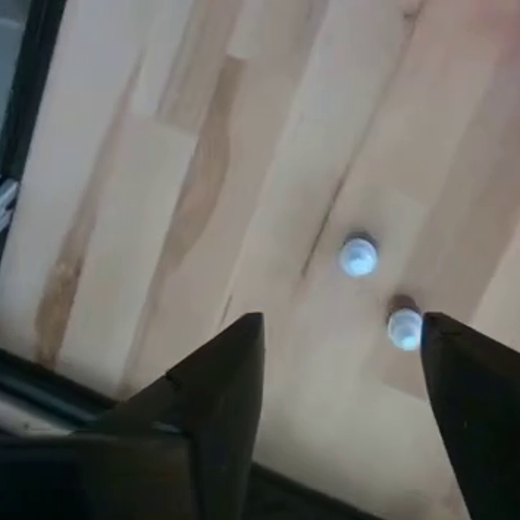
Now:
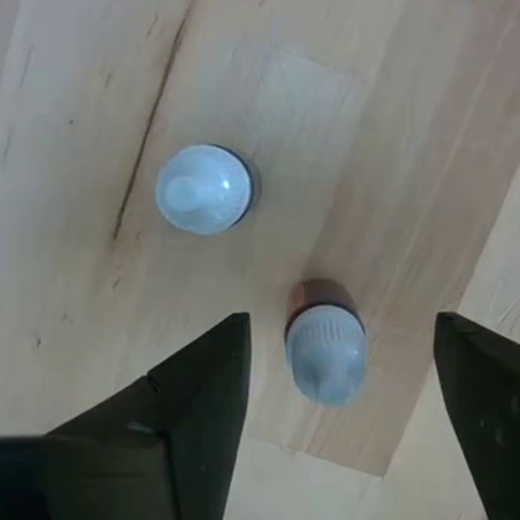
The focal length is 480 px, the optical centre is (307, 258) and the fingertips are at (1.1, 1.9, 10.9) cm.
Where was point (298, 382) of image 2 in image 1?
[394, 343]
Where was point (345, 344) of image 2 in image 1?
[415, 327]
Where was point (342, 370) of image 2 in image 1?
[413, 337]
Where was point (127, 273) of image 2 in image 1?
[308, 289]
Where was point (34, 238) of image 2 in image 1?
[265, 270]
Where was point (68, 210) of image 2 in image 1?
[282, 258]
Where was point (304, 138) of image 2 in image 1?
[398, 231]
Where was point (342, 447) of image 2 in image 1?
[409, 382]
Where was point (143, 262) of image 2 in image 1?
[315, 284]
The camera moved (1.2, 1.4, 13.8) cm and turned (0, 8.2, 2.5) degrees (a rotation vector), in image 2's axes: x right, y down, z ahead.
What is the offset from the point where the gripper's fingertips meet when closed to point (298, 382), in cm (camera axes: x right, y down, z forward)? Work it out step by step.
In image 1: (394, 343)
Lens distortion: small
With the camera's turn undone = (394, 343) rotated by (0, -8.2, -2.5) degrees = (328, 339)
Disparity in y = 339 - 382 = -43 px
Pixels from centre = 339 - 258 = 81 px
Depth = (focal length * move down - pixels from centre * move ahead) / disparity = (480 * 1.4 - 81 * 13.8) / (-43) = (672 - 1117.8) / (-43) = -445.8 / (-43) = 10.4 cm
Right of the camera = (x - centre x) * depth / focal length = (298 - 307) * 10.4 / 480 = -0.2 cm
Down from the camera = (y - centre y) * depth / focal length = (382 - 258) * 10.4 / 480 = 2.7 cm
Offset = (right, down, depth) - fingertips = (-0.2, 2.7, 10.4) - (1.1, 1.9, 10.9) = (-1.3, 0.8, -0.5) cm
Between the fingers? yes
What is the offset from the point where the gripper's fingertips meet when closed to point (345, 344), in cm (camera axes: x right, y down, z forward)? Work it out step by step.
In image 1: (415, 327)
Lens distortion: small
With the camera's turn undone = (415, 327) rotated by (0, -8.2, -2.5) degrees = (347, 322)
Disparity in y = 322 - 344 = -22 px
Pixels from centre = 322 - 258 = 64 px
Depth = (focal length * move down - pixels from centre * move ahead) / disparity = (480 * 1.4 - 64 * 13.8) / (-22) = (672 - 883.2) / (-22) = -211.2 / (-22) = 9.6 cm
Right of the camera = (x - centre x) * depth / focal length = (345 - 307) * 9.6 / 480 = 0.8 cm
Down from the camera = (y - centre y) * depth / focal length = (344 - 258) * 9.6 / 480 = 1.7 cm
Offset = (right, down, depth) - fingertips = (0.8, 1.7, 9.6) - (1.1, 1.9, 10.9) = (-0.3, -0.2, -1.3) cm
Between the fingers? yes
